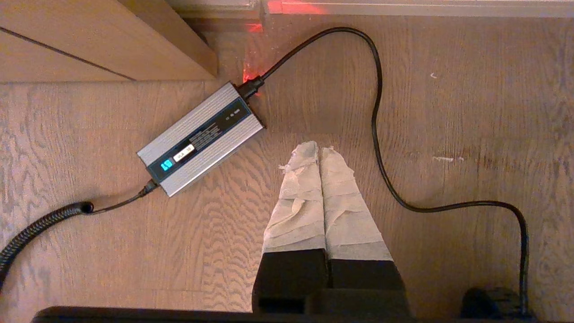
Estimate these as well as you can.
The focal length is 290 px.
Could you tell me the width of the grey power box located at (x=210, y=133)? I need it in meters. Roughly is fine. 0.10 m
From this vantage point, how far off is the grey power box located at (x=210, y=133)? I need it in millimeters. 508 mm
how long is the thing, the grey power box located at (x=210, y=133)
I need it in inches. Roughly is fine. 8 in
